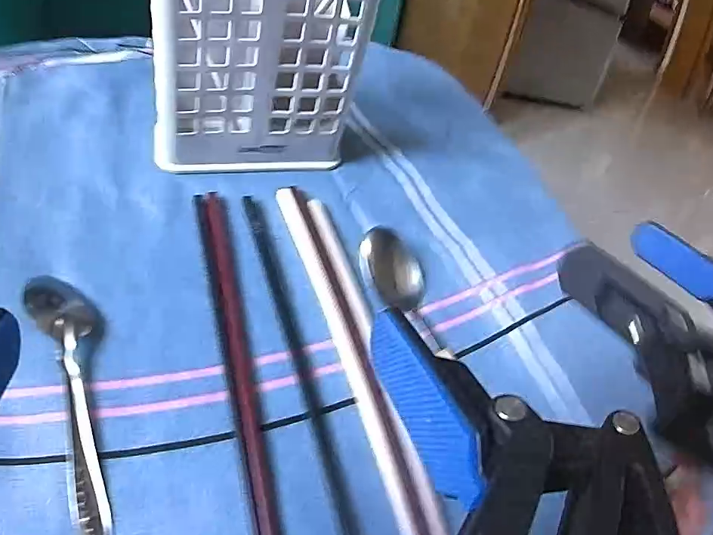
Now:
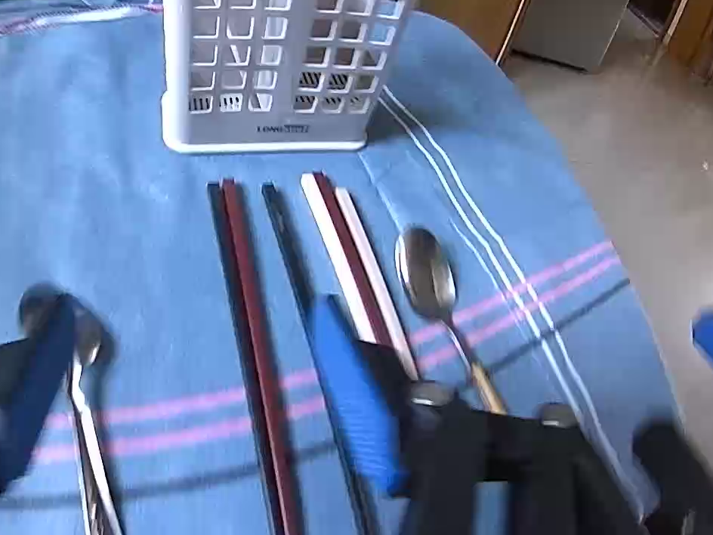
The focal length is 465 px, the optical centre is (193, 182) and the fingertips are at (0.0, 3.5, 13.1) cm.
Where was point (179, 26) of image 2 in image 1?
[166, 58]
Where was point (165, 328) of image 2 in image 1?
[150, 315]
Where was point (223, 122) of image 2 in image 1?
[207, 144]
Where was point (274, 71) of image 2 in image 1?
[250, 95]
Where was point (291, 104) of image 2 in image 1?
[267, 126]
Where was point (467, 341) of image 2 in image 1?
[435, 328]
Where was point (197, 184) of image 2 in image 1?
[183, 197]
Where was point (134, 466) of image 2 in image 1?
[119, 431]
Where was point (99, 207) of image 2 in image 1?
[96, 216]
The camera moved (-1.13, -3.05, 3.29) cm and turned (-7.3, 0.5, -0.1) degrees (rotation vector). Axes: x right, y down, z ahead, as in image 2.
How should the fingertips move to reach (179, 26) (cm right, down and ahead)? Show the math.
Same point in image 1: (166, 58)
Lens distortion: small
Without the rotation = (166, 58) rotated by (7.3, -0.5, 0.1) degrees = (161, -8)
Parallax in y = -8 - 26 = -34 px
Pixels from centre = -8 - 182 = -190 px
Depth = (focal length * move down - pixels from centre * move ahead) / parallax = (465 * (-3.05) - (-190) * 3.29) / (-34) = (-1418.25 - (-625.1)) / (-34) = -793.15 / (-34) = 23.3 cm
Right of the camera: about -0.7 cm
Down from the camera: about -8.2 cm
Offset = (right, down, depth) - fingertips = (-0.7, -8.2, 23.3) - (0.0, 3.5, 13.1) = (-0.7, -11.7, 10.2) cm
Between the fingers? no
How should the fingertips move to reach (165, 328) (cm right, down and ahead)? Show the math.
Same point in image 1: (150, 315)
Lens distortion: small
Without the rotation = (150, 315) rotated by (7.3, -0.5, 0.1) degrees = (147, 253)
Parallax in y = 253 - 328 = -75 px
Pixels from centre = 253 - 182 = 71 px
Depth = (focal length * move down - pixels from centre * move ahead) / parallax = (465 * (-3.05) - 71 * 3.29) / (-75) = (-1418.25 - 233.59) / (-75) = -1651.84 / (-75) = 22.0 cm
Right of the camera: about -1.4 cm
Down from the camera: about 7.1 cm
Offset = (right, down, depth) - fingertips = (-1.4, 7.1, 22.0) - (0.0, 3.5, 13.1) = (-1.4, 3.6, 8.9) cm
Between the fingers? no
